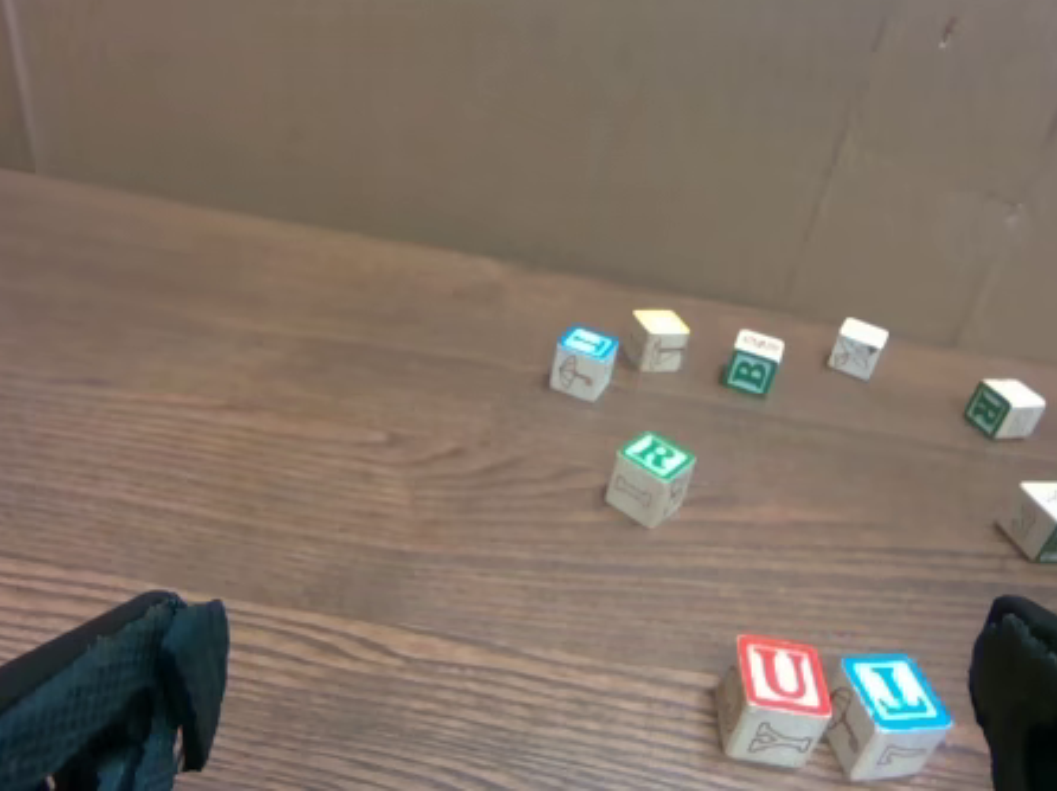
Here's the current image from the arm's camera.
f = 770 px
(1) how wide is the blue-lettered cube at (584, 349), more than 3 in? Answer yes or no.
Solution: no
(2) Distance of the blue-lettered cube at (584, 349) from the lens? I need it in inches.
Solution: The blue-lettered cube at (584, 349) sits about 17.7 in away.
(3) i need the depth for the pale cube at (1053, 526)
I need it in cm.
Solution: Estimated at 38.8 cm.
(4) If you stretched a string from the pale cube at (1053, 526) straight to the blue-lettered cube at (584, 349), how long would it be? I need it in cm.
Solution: The distance is about 26.2 cm.
